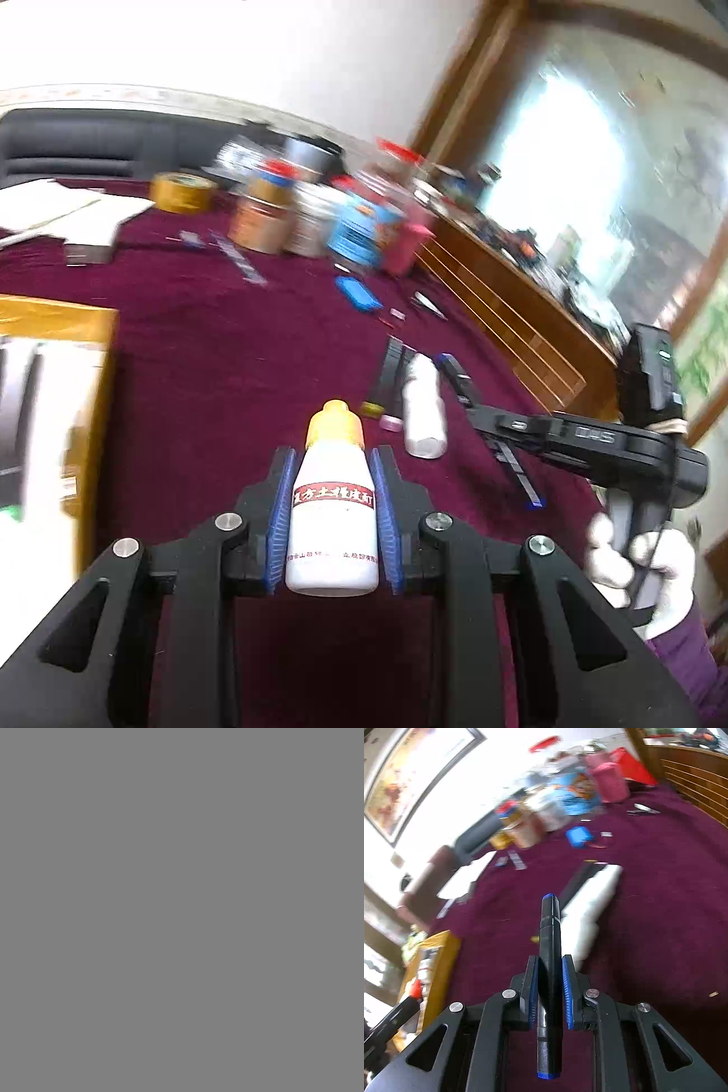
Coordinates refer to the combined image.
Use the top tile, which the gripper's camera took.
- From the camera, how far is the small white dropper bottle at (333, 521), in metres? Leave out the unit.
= 0.083
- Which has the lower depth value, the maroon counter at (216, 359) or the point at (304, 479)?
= point at (304, 479)
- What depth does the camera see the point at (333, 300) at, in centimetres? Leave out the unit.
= 46.1
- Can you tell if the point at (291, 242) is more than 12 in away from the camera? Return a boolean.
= true
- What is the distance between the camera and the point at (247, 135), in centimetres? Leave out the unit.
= 121.6
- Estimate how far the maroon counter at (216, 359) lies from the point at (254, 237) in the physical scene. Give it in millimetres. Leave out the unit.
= 247
